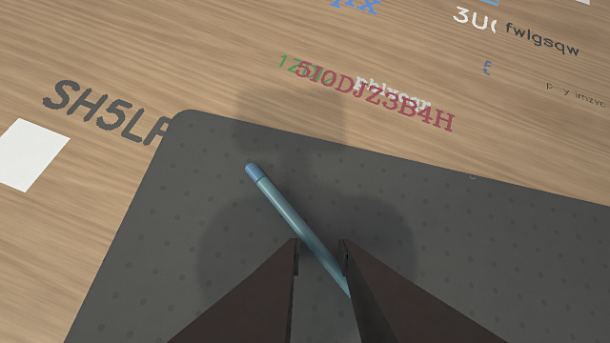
Tell me the distance from the viewpoint to the pen located at (297, 225).
[A] 198 mm
[B] 118 mm
Answer: B
Estimate how far from the lens the point at (380, 125) is.
[A] 306 mm
[B] 152 mm
Answer: B
How far is the point at (416, 31) beyond the point at (336, 200) as seen from the camera?
[A] 35 mm
[B] 52 mm
Answer: B
Work out how far the point at (335, 249) is from the camera's viewpoint.
[A] 122 mm
[B] 64 mm
Answer: A
